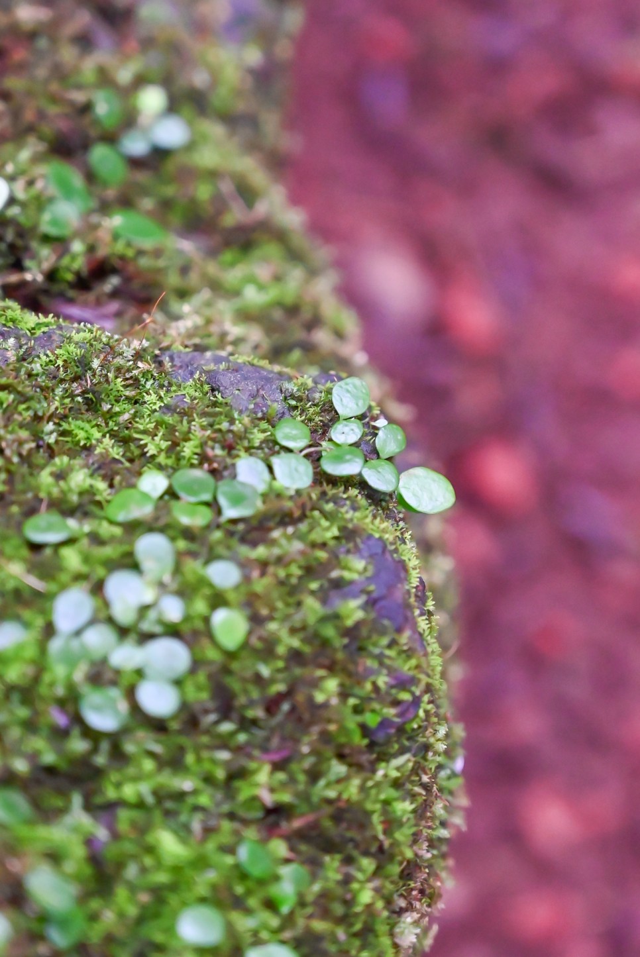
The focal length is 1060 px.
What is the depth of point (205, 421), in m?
0.198
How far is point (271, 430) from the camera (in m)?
0.199
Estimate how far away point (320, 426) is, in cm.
20.4
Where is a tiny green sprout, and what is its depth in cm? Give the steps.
Position in the image: (425, 491)
Endpoints: (399, 483), (454, 500)
Apparent size = √((454 - 399)² + (500 - 483)²) = 58 px
Actual size ≈ 1.1 cm
Distance from the camera = focal length · actual size / apparent size = 1060 · 1.1 / 58 = 20.1 cm
